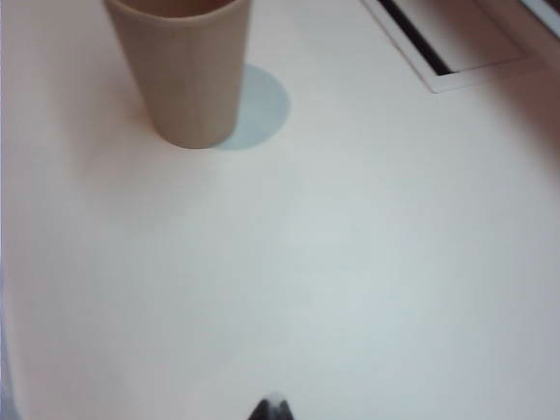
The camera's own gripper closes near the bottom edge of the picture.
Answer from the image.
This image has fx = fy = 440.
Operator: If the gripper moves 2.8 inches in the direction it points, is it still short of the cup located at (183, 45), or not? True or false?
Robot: true
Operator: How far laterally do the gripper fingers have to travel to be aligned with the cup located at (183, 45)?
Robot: left by 56 millimeters
